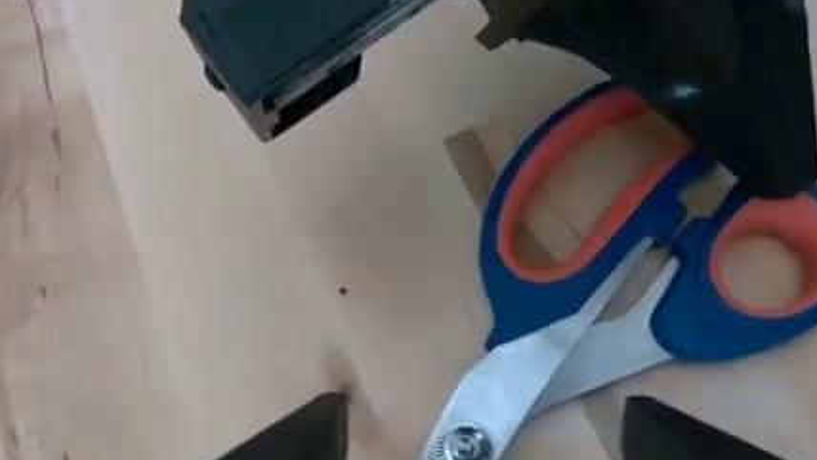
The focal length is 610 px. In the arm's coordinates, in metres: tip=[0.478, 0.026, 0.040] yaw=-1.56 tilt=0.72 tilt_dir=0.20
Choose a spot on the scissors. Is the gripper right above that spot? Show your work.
Scissors: pixel (550, 357)
Spot straight below the gripper: (491, 435)
Offset right in the picture ≈ 0.014 m
Offset up in the picture ≈ 0.018 m
Picture right, in the arm's axes = (cos(yaw), sin(yaw)) = (cos(-1.56), sin(-1.56)) = (0.011, -1.000)
Picture up, in the arm's axes = (-sin(yaw), cos(yaw)) = (1.000, 0.011)
Move = offset right * picture right + offset up * picture up = 0.014 * (0.011, -1.000) + 0.018 * (1.000, 0.011) = (0.018, -0.014) m
Target = tip + move = (0.478, 0.026) + (0.018, -0.014) = (0.496, 0.012) m
Length of the move = sqrt(0.018^2 + (-0.014)^2) = 0.023 m
Lined up (within 0.02 m)? 0.023 >= 0.02, so no
